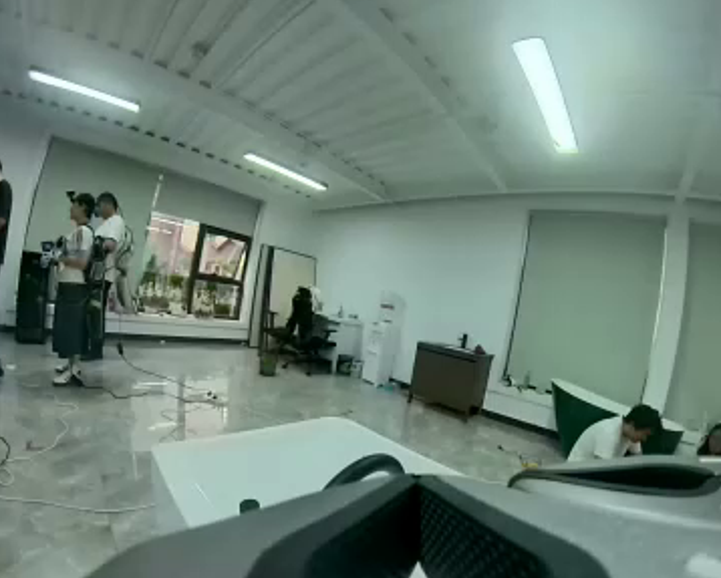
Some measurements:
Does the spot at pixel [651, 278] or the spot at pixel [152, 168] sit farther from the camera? The spot at pixel [152, 168] is the farther one.
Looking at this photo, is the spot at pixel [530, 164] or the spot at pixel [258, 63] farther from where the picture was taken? I'd go with the spot at pixel [530, 164].
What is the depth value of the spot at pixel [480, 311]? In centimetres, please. Looks like 407 cm.
